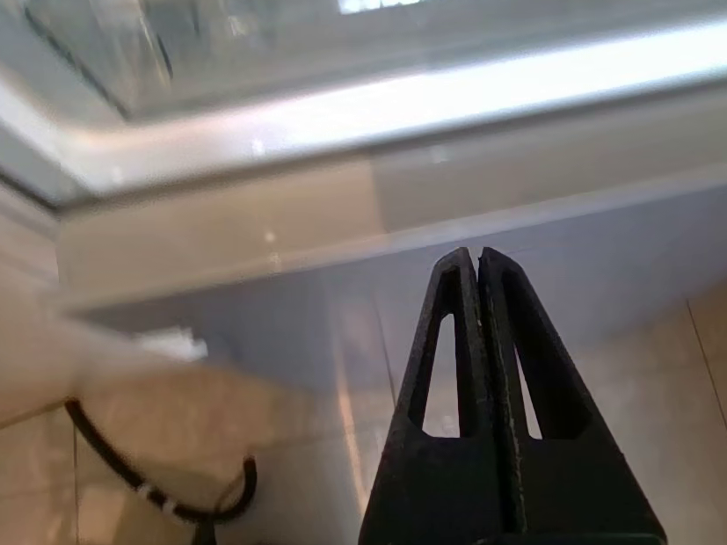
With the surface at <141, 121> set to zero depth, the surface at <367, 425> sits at 30.2 inches.
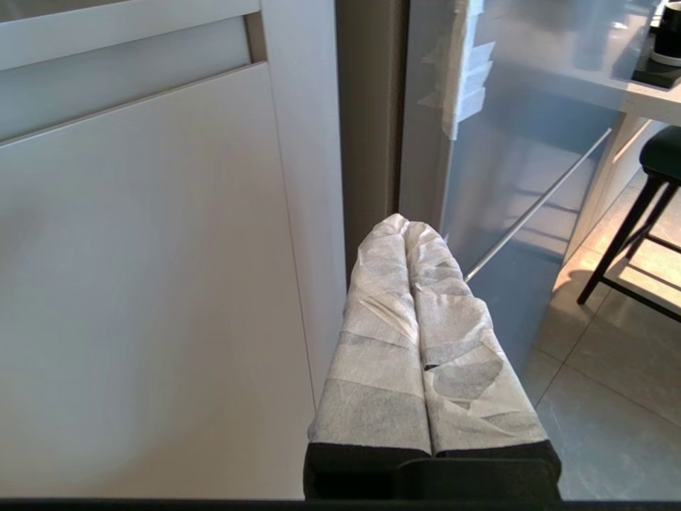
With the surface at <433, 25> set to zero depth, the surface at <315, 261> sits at 5.1 inches.
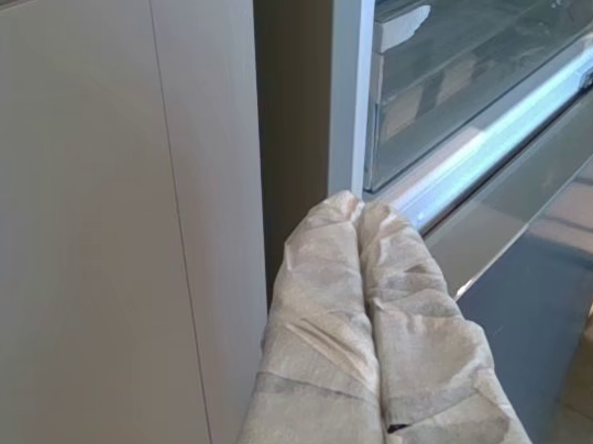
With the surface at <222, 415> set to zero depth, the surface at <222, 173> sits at -4.6 inches.
